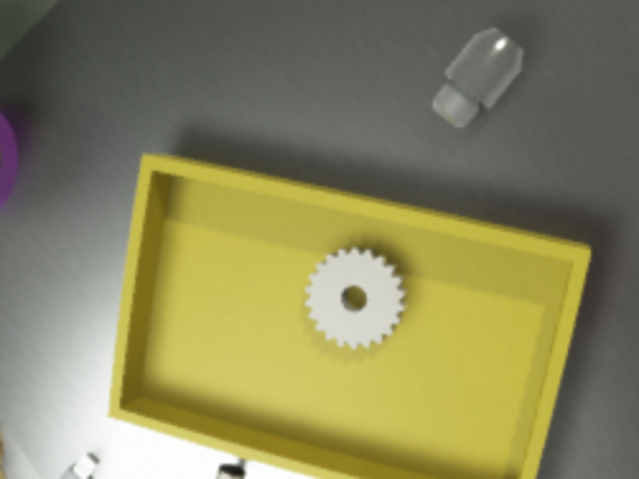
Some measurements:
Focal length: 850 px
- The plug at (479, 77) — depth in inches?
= 12.7
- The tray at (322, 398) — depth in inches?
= 14.7
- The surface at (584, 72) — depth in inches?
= 13.2
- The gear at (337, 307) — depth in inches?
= 14.1
